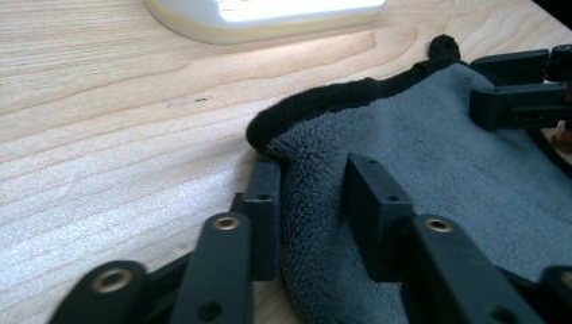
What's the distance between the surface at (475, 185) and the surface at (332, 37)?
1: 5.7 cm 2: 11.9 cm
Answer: 2
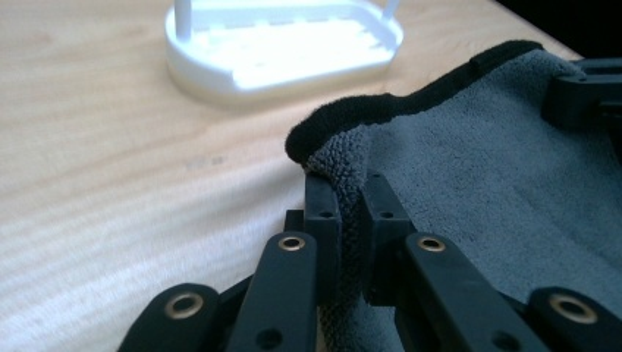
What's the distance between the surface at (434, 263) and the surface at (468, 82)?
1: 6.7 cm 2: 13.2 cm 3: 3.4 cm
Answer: 2
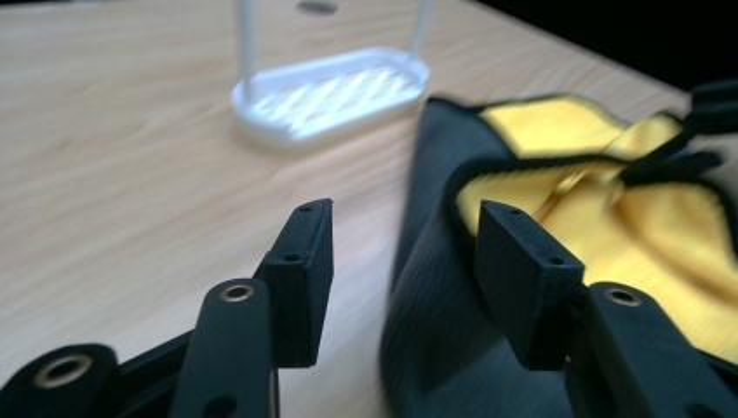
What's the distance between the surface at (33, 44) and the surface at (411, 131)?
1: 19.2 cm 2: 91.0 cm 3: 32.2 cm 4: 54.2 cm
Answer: 3
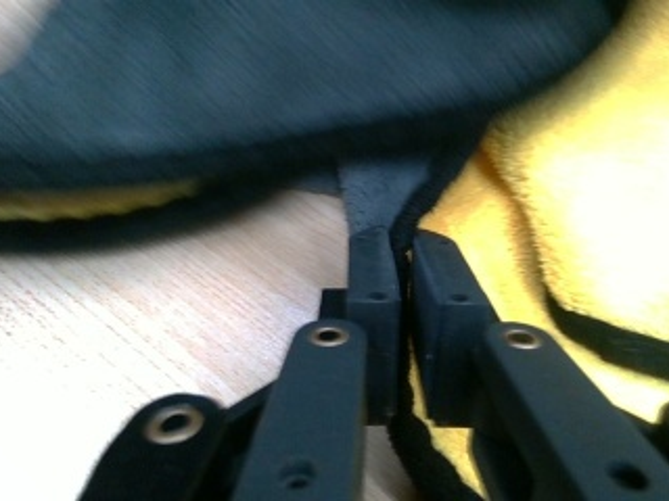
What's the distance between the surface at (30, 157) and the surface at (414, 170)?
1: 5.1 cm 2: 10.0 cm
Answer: 2
